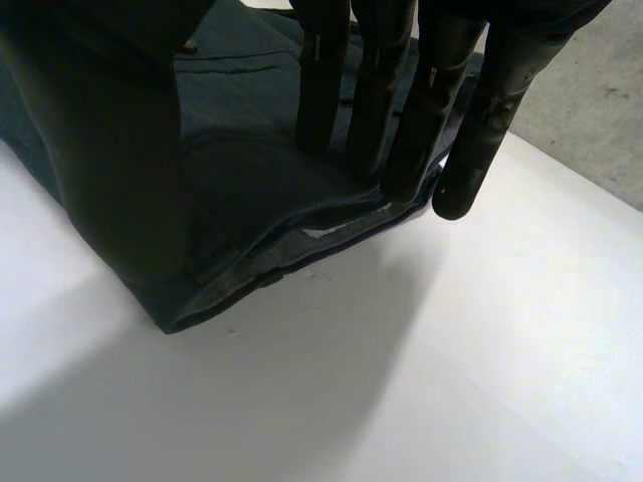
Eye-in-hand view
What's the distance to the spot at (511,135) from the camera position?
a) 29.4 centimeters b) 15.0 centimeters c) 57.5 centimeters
c)
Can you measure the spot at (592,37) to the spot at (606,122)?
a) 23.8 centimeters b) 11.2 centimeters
b)
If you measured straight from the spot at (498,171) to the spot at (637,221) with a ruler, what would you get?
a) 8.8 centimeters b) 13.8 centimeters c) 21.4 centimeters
c)
